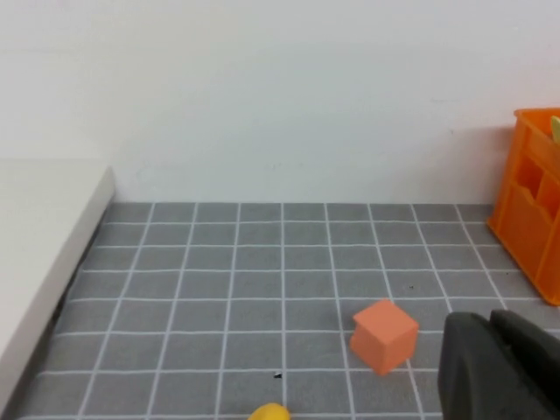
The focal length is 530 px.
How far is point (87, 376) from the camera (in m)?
0.42
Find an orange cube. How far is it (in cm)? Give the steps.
Location: (383, 339)
Opposite edges: (360, 312), (407, 358)
Span in the image = sqrt((407 - 360)**2 + (358 - 312)**2) = 66 px
Actual span ~ 5.2 cm
Depth = focal length * actual span / span in the image = 530 * 5.2 / 66 = 41.8 cm
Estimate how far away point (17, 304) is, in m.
0.42
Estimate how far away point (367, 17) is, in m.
0.51
